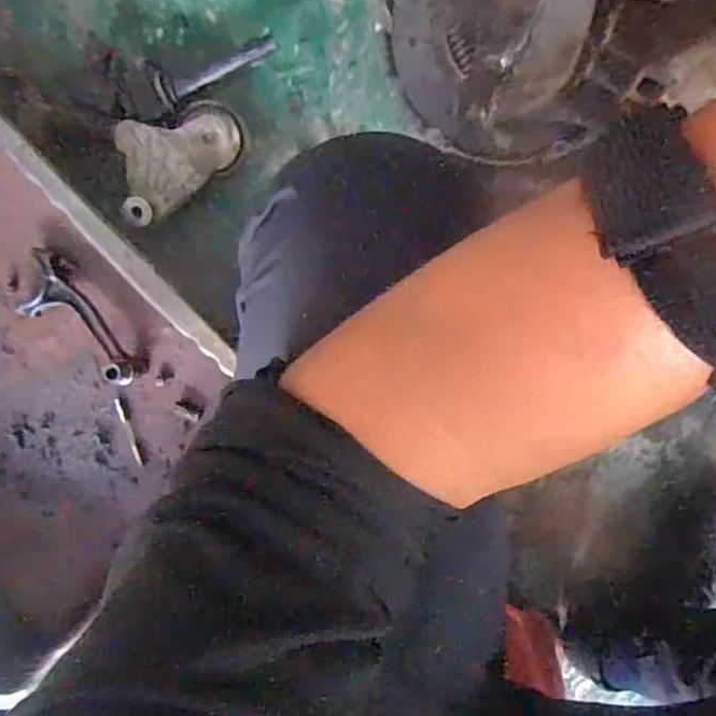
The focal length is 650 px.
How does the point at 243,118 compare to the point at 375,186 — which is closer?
the point at 375,186

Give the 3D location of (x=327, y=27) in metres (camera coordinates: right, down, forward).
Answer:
(-0.028, -0.324, 0.668)

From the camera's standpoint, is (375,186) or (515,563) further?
(515,563)

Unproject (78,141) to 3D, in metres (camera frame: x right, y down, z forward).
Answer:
(-0.257, -0.197, 0.621)

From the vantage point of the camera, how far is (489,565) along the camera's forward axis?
2.156 ft

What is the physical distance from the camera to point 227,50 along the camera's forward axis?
2.189ft

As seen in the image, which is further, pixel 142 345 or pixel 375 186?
pixel 142 345

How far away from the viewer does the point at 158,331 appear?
69.3cm

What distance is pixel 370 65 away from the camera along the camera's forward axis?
26.11 inches

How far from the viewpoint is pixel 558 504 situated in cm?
67.4

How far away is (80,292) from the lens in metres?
0.671

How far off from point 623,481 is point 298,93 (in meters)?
0.521

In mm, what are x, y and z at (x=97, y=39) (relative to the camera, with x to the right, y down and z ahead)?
(-253, -307, 663)

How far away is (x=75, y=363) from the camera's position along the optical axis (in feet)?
2.301

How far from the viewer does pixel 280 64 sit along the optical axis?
670mm

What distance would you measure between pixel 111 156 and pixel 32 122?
0.069 meters

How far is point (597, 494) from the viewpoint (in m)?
0.674

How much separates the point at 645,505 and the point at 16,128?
705mm

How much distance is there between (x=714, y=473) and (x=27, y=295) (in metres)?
0.732

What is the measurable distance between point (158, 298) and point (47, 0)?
32.5cm

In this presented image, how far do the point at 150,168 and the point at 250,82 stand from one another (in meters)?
0.131
